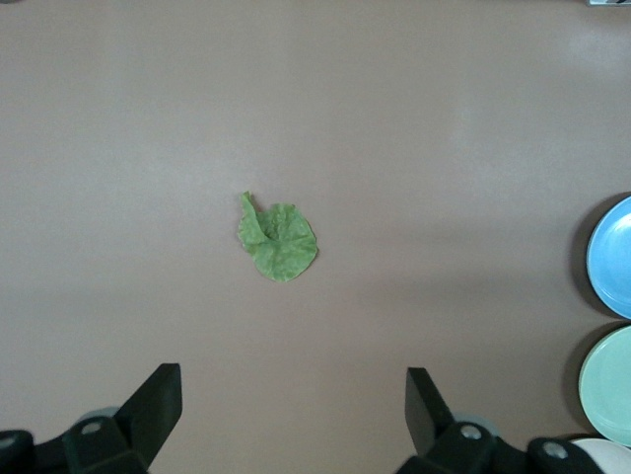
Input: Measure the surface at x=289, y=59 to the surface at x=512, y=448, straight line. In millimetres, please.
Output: About 572 millimetres apart.
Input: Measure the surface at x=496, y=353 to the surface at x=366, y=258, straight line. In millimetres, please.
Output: About 258 millimetres apart.
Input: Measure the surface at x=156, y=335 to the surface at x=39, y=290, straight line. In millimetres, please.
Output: About 198 millimetres apart.
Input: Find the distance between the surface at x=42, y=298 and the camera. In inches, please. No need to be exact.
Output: Looks like 24 inches.
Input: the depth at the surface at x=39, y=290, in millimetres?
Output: I'd say 603 millimetres.
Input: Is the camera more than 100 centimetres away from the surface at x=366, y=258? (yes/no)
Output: no
